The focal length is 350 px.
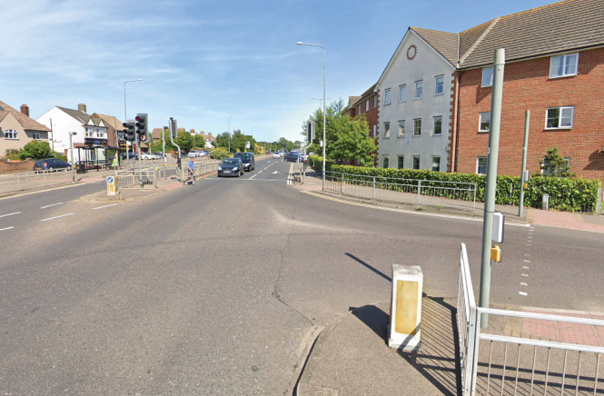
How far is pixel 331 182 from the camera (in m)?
23.7

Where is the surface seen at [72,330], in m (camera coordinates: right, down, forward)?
(-2.97, 1.71, 4.45)

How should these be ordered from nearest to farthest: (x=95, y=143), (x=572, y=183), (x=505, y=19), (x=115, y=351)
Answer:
(x=115, y=351), (x=572, y=183), (x=505, y=19), (x=95, y=143)

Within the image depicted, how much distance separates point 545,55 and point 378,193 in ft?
40.4

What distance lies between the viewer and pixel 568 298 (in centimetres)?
587

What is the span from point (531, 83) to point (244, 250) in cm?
2057

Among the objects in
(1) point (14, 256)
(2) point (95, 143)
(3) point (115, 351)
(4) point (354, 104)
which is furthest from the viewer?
(2) point (95, 143)

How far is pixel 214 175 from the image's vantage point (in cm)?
3217

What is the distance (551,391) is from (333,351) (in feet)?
6.94

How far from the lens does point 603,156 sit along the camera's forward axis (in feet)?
59.8

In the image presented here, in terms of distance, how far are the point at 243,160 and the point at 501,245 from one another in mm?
31192

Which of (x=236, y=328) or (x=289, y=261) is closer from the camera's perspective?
(x=236, y=328)

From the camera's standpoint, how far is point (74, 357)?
12.7ft

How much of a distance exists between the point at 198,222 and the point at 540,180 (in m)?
14.3

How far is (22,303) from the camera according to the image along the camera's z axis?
5153 mm

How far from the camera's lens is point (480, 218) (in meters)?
13.4

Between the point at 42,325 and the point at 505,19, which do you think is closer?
the point at 42,325

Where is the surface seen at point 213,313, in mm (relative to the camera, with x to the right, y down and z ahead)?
(-1270, 1663, 5007)

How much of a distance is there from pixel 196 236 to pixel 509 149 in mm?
19840

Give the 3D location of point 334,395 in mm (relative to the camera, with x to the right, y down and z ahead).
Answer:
(304, 1857, 3325)

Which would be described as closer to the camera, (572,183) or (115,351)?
(115,351)

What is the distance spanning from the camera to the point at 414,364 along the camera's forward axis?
12.7ft

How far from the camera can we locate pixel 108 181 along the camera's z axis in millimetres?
15638
